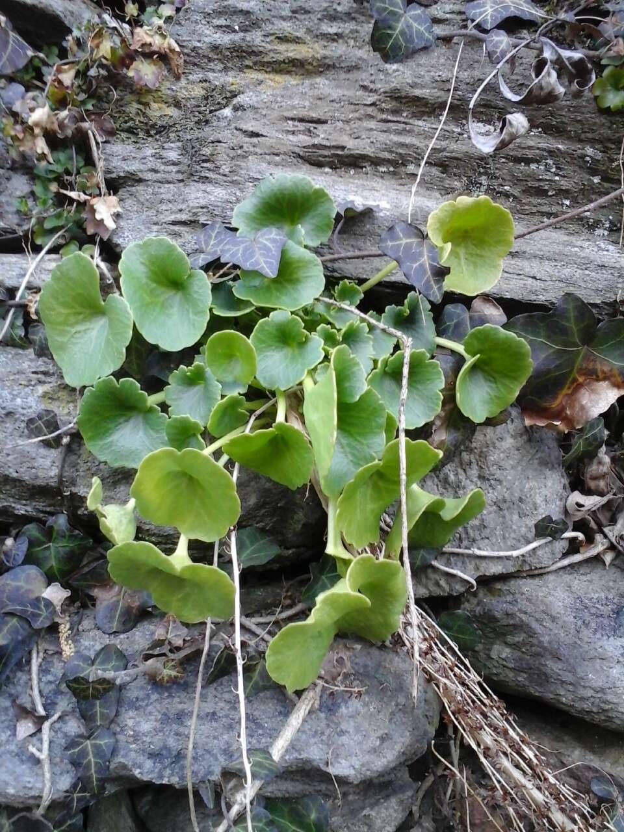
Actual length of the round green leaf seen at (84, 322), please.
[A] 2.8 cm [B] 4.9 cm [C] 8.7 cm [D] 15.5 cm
B

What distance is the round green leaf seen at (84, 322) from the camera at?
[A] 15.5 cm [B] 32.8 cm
B

